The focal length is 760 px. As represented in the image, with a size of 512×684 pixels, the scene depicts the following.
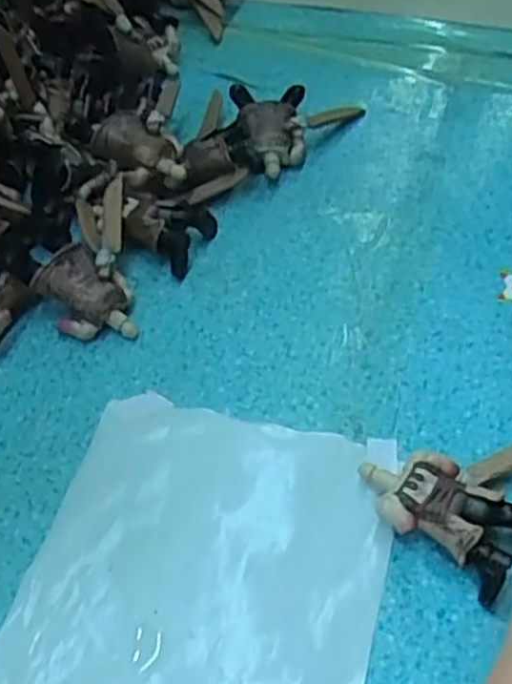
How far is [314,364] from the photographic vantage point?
0.323m

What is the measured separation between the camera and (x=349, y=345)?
32.8 centimetres

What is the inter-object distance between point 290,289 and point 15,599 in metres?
0.176

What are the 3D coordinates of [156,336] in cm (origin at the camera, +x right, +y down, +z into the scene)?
(-4.4, -0.2, 33.2)

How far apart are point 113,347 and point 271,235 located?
0.096 metres

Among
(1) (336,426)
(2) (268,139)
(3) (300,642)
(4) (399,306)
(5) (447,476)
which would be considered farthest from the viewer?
(2) (268,139)

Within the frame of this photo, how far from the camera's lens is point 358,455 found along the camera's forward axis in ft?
0.962

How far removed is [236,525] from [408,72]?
29.5cm

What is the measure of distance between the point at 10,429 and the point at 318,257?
159 millimetres

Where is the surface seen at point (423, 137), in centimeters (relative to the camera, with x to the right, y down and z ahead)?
(8.7, -10.7, 41.3)

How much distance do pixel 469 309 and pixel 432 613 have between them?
0.138m

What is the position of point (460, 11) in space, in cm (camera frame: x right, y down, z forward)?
(15.5, -25.1, 60.7)

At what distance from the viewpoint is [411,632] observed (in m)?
0.252

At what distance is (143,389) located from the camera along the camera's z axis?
1.029 ft

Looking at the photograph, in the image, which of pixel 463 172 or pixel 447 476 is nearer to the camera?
pixel 447 476

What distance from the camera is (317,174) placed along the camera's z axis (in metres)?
0.395

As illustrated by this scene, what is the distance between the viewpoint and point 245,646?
0.246 m

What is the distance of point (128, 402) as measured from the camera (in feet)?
1.015

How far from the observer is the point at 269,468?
0.288 metres

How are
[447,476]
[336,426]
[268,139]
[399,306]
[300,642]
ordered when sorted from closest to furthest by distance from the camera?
[300,642] < [447,476] < [336,426] < [399,306] < [268,139]

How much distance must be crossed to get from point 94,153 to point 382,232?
5.69 inches

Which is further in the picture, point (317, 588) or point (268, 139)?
point (268, 139)

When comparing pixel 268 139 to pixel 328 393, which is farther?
pixel 268 139
